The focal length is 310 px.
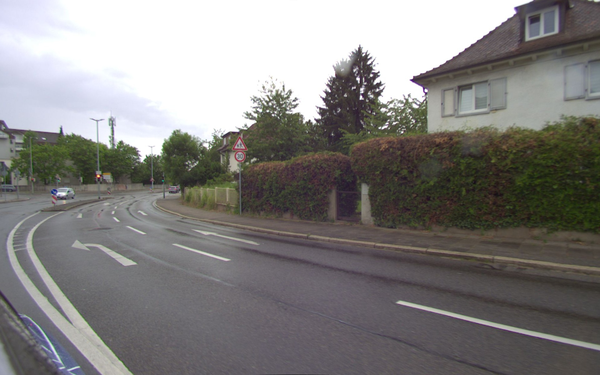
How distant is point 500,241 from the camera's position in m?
7.66

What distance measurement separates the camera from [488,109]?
1350cm

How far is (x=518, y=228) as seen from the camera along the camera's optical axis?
789 cm

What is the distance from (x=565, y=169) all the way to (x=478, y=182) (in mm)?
1792

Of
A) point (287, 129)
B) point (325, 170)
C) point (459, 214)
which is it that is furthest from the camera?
point (287, 129)

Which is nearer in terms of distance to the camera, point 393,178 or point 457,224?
point 457,224

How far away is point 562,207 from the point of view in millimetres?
7167

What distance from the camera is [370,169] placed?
1030 centimetres

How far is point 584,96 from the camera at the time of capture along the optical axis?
37.4 feet

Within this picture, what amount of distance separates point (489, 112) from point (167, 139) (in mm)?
34076

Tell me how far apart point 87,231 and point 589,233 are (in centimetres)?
1548

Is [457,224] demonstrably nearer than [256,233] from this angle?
Yes

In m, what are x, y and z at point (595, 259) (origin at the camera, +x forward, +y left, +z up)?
(5.95, -5.73, -1.35)

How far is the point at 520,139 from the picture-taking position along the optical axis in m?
7.40

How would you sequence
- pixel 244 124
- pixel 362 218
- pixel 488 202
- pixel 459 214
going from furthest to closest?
pixel 244 124 → pixel 362 218 → pixel 459 214 → pixel 488 202

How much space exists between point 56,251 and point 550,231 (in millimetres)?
12231

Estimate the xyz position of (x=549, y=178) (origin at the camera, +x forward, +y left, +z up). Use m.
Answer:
(7.08, -5.76, 0.18)

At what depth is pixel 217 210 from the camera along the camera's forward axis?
2055cm

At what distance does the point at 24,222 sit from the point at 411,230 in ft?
61.9

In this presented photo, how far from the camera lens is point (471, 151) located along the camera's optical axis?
8138 mm

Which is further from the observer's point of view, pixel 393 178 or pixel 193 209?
pixel 193 209

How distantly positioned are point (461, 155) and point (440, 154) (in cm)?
54

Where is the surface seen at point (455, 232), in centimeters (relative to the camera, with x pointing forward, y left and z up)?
(885, -454, -128)
